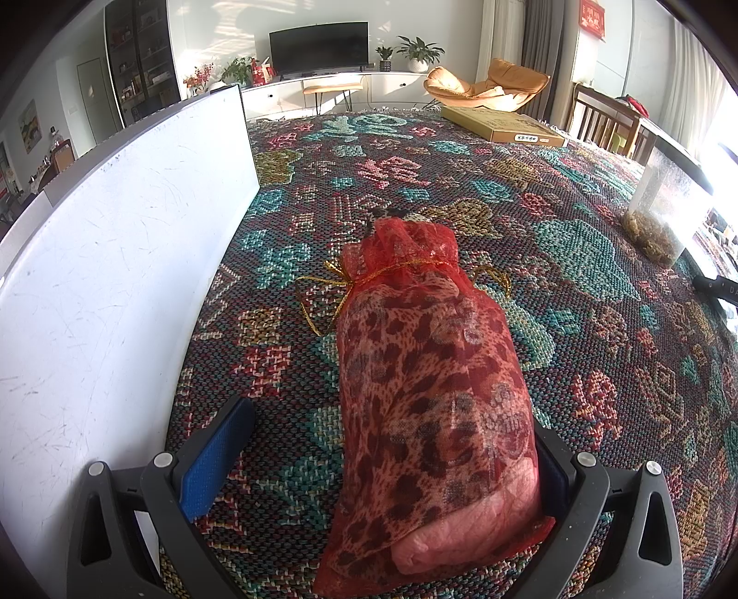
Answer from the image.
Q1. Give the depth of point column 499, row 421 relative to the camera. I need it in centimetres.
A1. 6.7

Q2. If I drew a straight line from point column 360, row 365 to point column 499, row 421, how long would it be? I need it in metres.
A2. 0.045

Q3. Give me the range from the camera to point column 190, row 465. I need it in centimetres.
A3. 6.3

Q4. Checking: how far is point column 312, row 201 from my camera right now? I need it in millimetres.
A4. 203

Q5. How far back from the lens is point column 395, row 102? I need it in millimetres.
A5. 2040

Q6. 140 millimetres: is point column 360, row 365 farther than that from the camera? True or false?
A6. False

